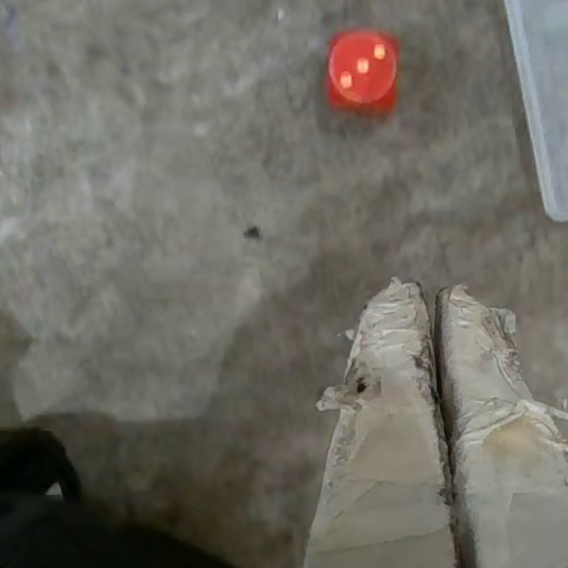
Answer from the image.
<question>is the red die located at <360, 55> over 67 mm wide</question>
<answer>no</answer>
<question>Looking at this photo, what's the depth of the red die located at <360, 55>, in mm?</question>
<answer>437 mm</answer>
